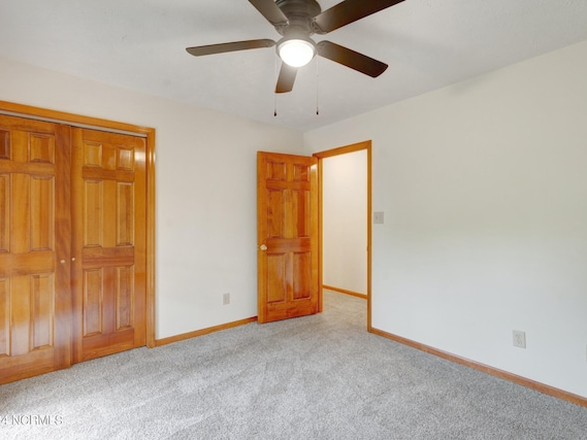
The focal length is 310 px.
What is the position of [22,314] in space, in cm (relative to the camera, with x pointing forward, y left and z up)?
(248, 214, -75)

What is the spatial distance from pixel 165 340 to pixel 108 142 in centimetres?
198

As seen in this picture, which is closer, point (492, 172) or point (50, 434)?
point (50, 434)

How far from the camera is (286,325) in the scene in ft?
12.0

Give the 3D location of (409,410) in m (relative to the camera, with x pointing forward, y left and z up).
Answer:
(2.02, -0.77, -1.26)

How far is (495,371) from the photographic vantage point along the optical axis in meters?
2.46

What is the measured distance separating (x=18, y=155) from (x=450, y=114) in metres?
3.62

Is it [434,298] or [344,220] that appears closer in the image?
[434,298]

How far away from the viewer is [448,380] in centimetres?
239

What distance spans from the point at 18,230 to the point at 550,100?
13.6 ft

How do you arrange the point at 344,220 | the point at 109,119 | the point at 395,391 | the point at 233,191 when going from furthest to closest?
the point at 344,220, the point at 233,191, the point at 109,119, the point at 395,391

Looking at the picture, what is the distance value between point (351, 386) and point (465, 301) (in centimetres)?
126

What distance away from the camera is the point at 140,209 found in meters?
3.02

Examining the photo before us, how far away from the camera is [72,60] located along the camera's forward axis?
238 cm

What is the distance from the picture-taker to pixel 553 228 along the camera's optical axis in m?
2.19

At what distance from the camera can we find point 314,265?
408 centimetres

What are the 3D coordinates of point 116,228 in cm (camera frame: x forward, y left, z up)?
(290, 165, -8)

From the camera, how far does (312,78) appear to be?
264 cm

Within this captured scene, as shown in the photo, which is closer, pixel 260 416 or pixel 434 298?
pixel 260 416

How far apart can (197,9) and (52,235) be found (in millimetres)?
2119

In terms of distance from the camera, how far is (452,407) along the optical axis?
2.04 meters

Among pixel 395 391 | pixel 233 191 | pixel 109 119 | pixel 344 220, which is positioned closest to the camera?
pixel 395 391

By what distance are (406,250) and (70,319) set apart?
10.3ft
